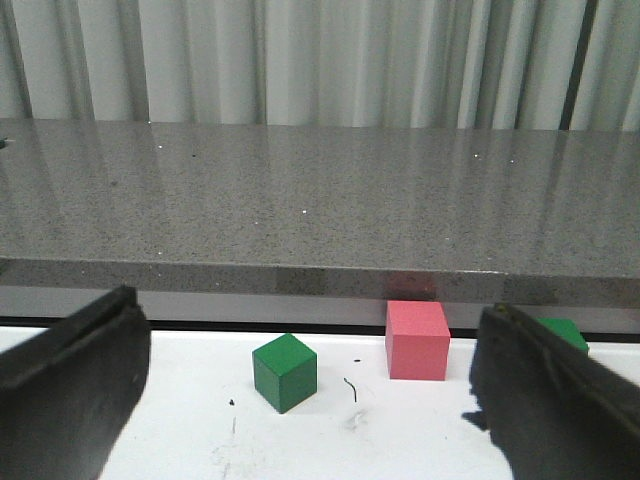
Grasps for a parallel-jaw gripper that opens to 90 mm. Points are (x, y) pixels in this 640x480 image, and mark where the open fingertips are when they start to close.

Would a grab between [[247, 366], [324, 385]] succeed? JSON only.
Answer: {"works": true}

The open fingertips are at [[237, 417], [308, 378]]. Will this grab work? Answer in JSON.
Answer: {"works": false, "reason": "finger_hits_object"}

